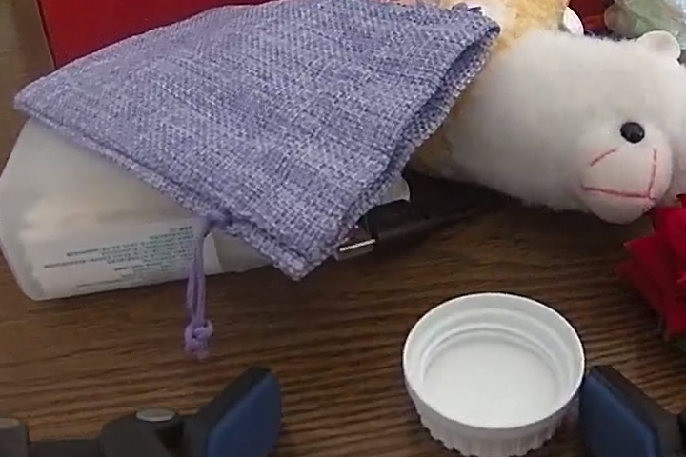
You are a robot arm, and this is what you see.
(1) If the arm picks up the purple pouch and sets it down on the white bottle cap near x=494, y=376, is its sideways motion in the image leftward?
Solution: no
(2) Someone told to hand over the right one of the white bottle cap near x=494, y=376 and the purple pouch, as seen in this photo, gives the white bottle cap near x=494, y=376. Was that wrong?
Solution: no
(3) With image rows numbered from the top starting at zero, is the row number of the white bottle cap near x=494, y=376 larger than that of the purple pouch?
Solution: yes
